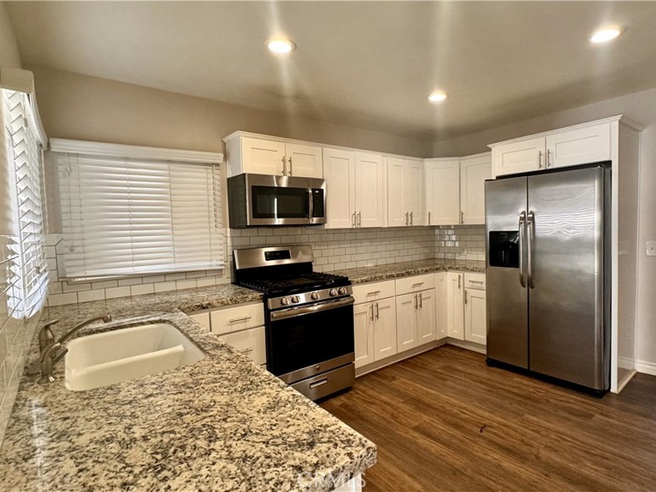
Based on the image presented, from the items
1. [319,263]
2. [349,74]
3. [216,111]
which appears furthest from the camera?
[319,263]

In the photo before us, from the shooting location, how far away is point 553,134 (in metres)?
2.96

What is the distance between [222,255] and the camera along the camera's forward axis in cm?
304

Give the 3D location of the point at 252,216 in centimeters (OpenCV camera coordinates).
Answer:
(-59, -24, 283)

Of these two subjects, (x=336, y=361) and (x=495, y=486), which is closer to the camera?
(x=495, y=486)

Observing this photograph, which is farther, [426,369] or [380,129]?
[380,129]

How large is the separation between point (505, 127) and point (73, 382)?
171 inches

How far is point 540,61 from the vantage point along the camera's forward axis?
235cm

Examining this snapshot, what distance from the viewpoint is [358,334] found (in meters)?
3.20

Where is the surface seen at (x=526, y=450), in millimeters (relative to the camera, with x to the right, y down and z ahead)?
(1227, 1258, 2125)

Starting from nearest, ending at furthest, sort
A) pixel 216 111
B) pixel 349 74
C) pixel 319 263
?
pixel 349 74 < pixel 216 111 < pixel 319 263

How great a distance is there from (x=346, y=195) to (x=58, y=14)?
93.0 inches

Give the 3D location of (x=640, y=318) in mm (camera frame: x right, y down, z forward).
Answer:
(2856, 663, 3113)

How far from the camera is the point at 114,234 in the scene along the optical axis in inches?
101

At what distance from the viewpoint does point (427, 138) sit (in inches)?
177

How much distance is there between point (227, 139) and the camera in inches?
118

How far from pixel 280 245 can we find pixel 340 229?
2.48ft

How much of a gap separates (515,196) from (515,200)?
0.04m

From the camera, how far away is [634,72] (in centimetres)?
258

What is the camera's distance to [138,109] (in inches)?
106

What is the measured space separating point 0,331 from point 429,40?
2334 mm

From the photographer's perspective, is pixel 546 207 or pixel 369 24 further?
pixel 546 207

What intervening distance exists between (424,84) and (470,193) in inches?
63.9
